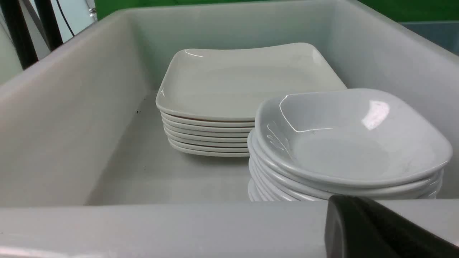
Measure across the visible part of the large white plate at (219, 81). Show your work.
Actual span: about 22.6 cm
Opposite edges: (159, 88), (339, 78)
Span in the image = sqrt((339 - 159)^2 + (88 - 78)^2) = 180 px
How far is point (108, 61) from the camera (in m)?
0.456
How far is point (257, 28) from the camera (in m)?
0.560
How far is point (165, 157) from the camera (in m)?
0.419
